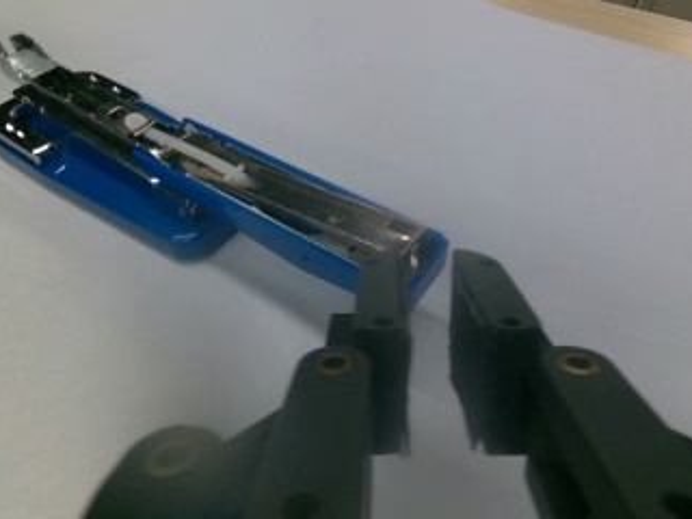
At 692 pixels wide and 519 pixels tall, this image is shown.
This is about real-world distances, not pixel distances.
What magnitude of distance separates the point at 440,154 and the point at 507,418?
0.493 ft

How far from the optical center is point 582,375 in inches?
2.49

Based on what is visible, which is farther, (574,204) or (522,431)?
(574,204)

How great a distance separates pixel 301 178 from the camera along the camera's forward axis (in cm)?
15.1

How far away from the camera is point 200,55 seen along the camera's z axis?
0.894 feet

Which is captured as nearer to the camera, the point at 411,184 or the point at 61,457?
the point at 61,457

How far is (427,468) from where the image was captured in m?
0.13

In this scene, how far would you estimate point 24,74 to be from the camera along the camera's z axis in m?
0.20

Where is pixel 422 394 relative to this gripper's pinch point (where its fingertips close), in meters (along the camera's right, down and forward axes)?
(0.005, 0.034, 0.027)

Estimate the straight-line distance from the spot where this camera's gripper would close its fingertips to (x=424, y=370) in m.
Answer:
0.04

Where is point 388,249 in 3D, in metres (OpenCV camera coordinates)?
(0.010, -0.002, 0.114)

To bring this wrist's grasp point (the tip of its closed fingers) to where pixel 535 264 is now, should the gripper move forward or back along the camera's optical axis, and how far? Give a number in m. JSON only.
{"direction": "forward", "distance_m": 0.053}

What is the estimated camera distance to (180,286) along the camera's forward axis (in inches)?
6.72

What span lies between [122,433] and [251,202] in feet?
0.25

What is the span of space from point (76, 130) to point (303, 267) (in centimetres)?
11.6

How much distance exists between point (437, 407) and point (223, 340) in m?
0.07

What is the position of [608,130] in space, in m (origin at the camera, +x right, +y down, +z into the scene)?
(0.122, -0.060, 0.209)

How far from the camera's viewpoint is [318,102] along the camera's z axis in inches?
9.28

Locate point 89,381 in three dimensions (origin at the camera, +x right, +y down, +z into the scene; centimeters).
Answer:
(-7.8, 3.7, 15.0)

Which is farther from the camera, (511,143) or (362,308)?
(511,143)

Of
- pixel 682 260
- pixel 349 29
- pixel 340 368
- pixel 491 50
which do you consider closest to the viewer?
pixel 340 368

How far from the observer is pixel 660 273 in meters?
0.16

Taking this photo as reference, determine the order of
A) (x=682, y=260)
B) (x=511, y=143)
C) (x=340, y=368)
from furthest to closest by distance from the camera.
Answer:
(x=511, y=143) → (x=682, y=260) → (x=340, y=368)

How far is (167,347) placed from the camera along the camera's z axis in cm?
15.6

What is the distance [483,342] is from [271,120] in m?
0.18

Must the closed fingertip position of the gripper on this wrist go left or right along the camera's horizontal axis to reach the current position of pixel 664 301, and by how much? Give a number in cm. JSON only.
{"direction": "right", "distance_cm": 9.0}
